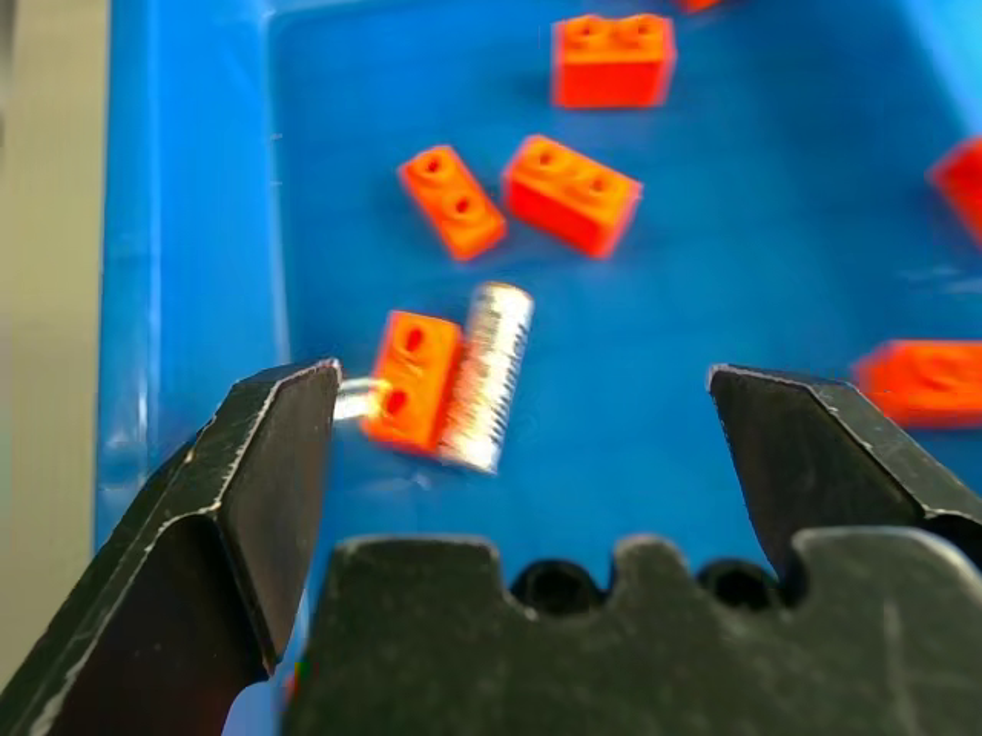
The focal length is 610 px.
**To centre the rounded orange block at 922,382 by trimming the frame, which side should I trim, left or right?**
Left.

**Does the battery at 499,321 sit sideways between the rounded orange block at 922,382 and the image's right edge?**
No.

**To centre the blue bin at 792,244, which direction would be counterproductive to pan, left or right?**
Left.

